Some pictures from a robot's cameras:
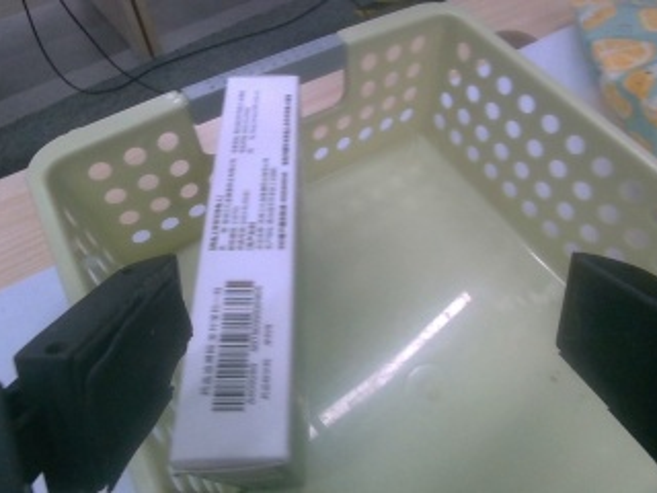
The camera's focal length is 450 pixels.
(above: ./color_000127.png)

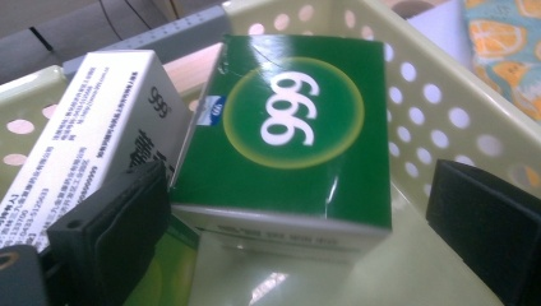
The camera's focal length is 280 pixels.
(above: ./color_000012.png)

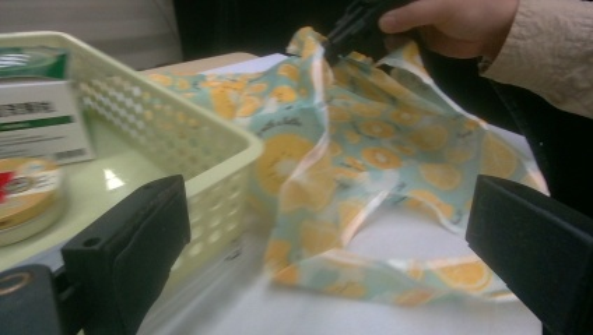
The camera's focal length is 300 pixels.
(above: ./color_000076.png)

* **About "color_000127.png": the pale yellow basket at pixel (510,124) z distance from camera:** 221 millimeters
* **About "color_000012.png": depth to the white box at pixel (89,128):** 90 millimeters
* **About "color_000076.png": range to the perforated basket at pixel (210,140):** 213 millimeters
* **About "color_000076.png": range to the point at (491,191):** 83 millimeters
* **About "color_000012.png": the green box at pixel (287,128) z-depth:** 105 millimeters
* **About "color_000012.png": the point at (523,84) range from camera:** 176 millimeters
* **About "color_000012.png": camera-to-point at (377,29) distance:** 132 millimeters
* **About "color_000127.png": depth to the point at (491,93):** 222 millimeters
